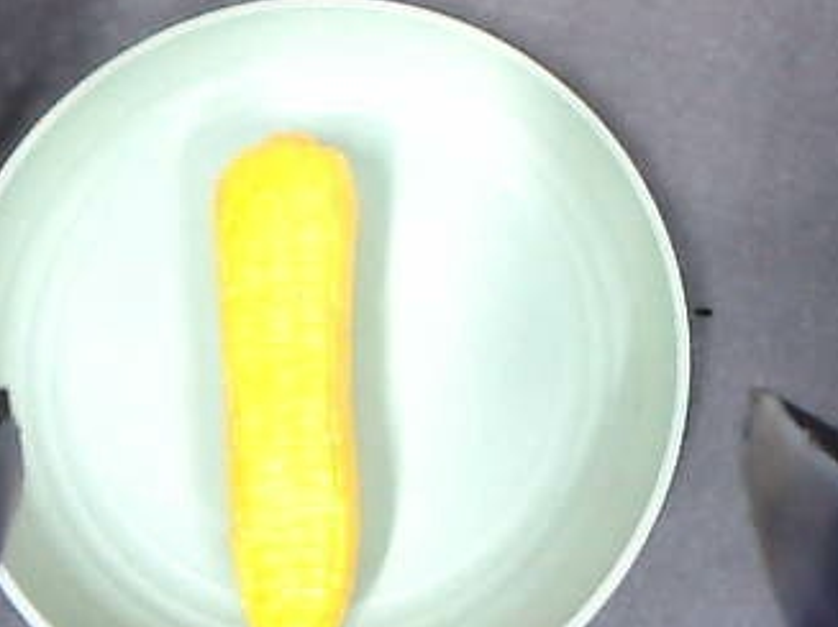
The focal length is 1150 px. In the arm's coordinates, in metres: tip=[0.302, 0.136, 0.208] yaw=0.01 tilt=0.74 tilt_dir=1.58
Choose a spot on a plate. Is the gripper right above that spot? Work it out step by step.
Plate: at (570, 328)
Spot straight below the gripper: (376, 549)
Error right in the picture ≈ 0.055 m
Error up in the picture ≈ 0.060 m
Picture right, in the arm's axes = (cos(yaw), sin(yaw)) = (cos(0.01), sin(0.01)) = (1.000, 0.010)
Picture up, in the arm's axes = (-sin(yaw), cos(yaw)) = (-0.010, 1.000)
Move = error right × picture right + error up × picture up = 0.055 × (1.000, 0.010) + 0.060 × (-0.010, 1.000) = (0.054, 0.061) m
New position = tip + move = (0.302, 0.136) + (0.054, 0.061) = (0.356, 0.197) m
Length of the move = √(0.054² + 0.061²) = 0.081 m
Lined up (within 0.02 m)? 0.081 ≥ 0.02, so no
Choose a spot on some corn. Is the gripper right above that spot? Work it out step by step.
Corn: at (290, 392)
Spot straight below the gripper: (376, 549)
Error right in the picture ≈ -0.023 m
Error up in the picture ≈ 0.035 m
Picture right, in the arm's axes = (cos(yaw), sin(yaw)) = (cos(0.01), sin(0.01)) = (1.000, 0.010)
Picture up, in the arm's axes = (-sin(yaw), cos(yaw)) = (-0.010, 1.000)
Move = error right × picture right + error up × picture up = -0.023 × (1.000, 0.010) + 0.035 × (-0.010, 1.000) = (-0.023, 0.035) m
New position = tip + move = (0.302, 0.136) + (-0.023, 0.035) = (0.279, 0.171) m
Length of the move = √((-0.023)² + 0.035²) = 0.042 m
Lined up (within 0.02 m)? 0.042 ≥ 0.02, so no
